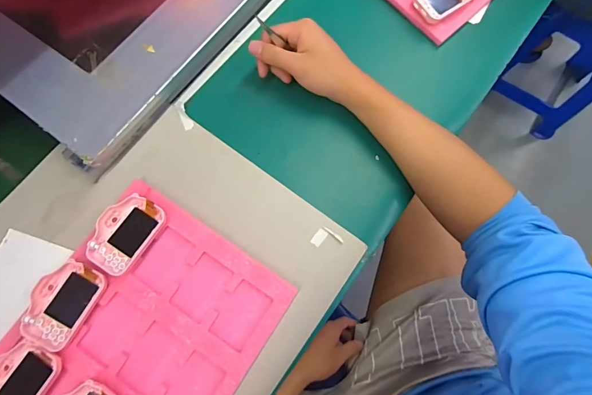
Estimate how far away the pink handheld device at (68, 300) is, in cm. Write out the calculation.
Edges: (83, 262), (32, 343)
True size ≈ 10.0 cm
Size in pixels = √((83 − 32)² + (343 − 262)²) = 96 px
Focal length ≈ 360 px
Distance from the camera = focal length × true size / size in pixels = 360 × 10.0 / 96 = 37.5 cm
